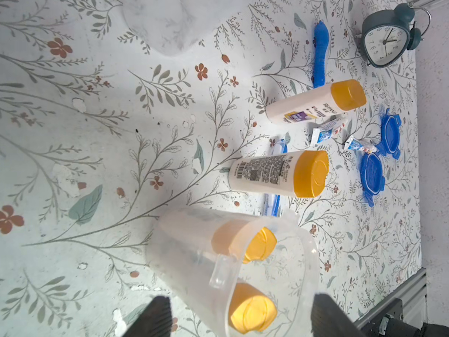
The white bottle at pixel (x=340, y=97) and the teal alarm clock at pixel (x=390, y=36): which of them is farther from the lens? The teal alarm clock lies farther out.
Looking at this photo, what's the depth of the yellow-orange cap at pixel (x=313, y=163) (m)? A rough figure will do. Roughly 0.21 meters.
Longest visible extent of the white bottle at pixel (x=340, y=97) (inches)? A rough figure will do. Around 5 inches long.
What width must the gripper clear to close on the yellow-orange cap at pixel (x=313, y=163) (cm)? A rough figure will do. I'd put it at 3 centimeters.
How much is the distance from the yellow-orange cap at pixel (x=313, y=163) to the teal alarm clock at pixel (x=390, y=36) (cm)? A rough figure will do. I get 40 centimeters.
